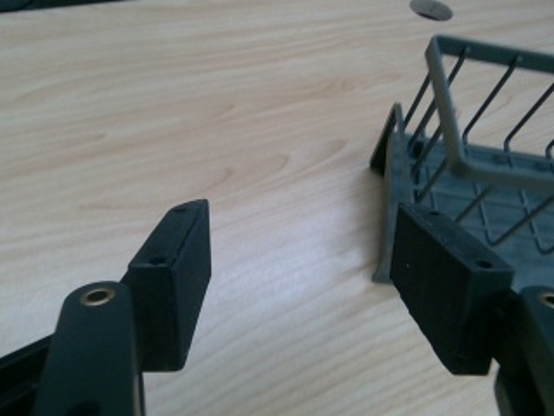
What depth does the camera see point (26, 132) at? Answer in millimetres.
That's 257 millimetres.
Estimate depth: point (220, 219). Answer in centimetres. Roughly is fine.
Roughly 24 centimetres.
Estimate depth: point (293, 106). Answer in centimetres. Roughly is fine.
Depth: 31 centimetres.
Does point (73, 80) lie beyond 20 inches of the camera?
nope
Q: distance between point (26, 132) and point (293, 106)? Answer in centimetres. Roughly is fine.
It comes to 20 centimetres.
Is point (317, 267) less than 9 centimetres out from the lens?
nope
